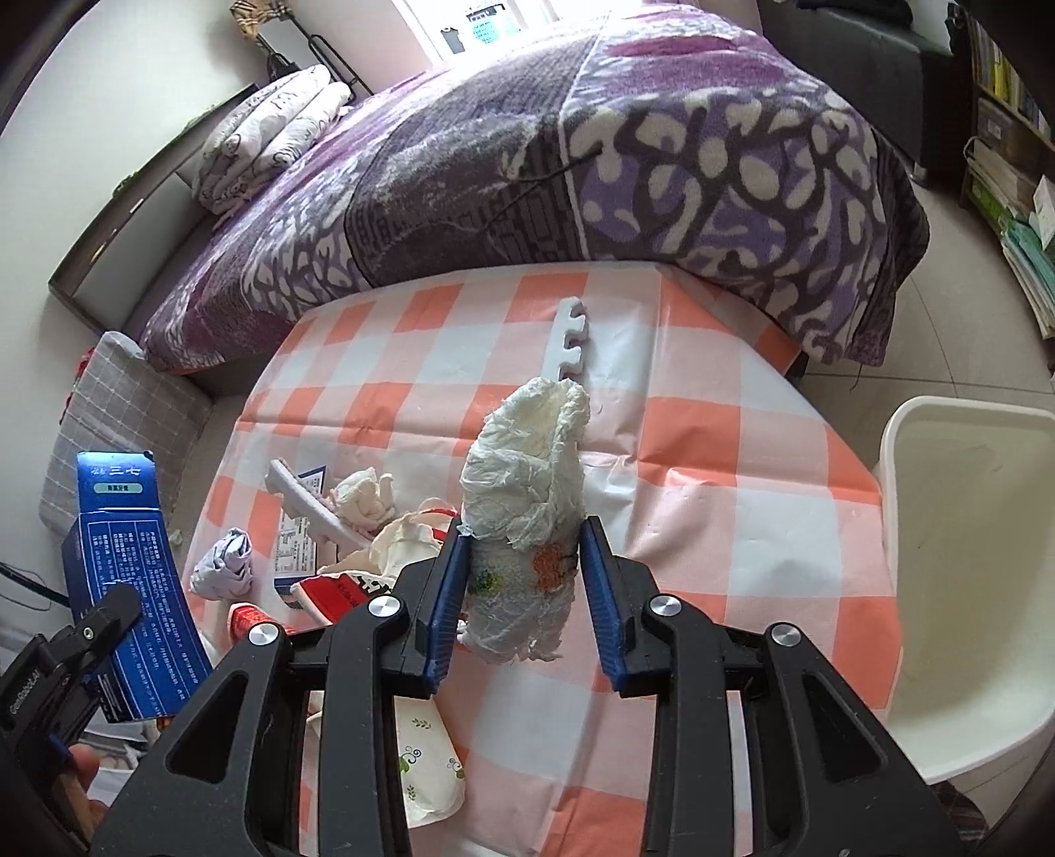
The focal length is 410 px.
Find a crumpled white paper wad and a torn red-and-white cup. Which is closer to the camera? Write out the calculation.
Crumpled white paper wad: at (528, 495), depth ≈ 10.7 cm
Torn red-and-white cup: at (343, 584), depth ≈ 16.6 cm
Compare the depths: 10.7 < 16.6
Closer: crumpled white paper wad
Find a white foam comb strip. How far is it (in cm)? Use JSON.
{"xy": [571, 337], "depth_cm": 25.8}
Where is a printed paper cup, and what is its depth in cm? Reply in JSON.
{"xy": [422, 765], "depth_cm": 14.5}
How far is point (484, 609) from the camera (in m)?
0.110
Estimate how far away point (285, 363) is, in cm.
41.0
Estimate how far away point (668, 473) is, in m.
0.206
